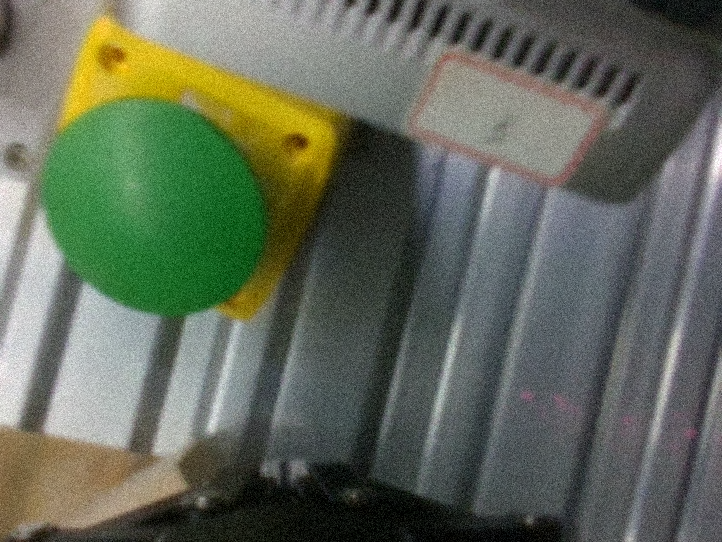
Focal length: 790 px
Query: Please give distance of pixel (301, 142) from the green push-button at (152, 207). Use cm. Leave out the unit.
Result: 4.6
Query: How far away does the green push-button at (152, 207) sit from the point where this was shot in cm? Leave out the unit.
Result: 19.4
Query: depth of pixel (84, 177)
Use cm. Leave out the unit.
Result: 19.5
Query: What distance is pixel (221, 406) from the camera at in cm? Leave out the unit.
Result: 28.8
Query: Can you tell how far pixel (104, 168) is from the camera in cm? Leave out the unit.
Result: 19.3
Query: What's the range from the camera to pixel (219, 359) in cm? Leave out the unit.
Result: 28.8
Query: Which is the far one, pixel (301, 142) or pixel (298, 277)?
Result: pixel (298, 277)
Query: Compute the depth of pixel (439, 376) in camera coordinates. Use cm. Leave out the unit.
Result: 29.7
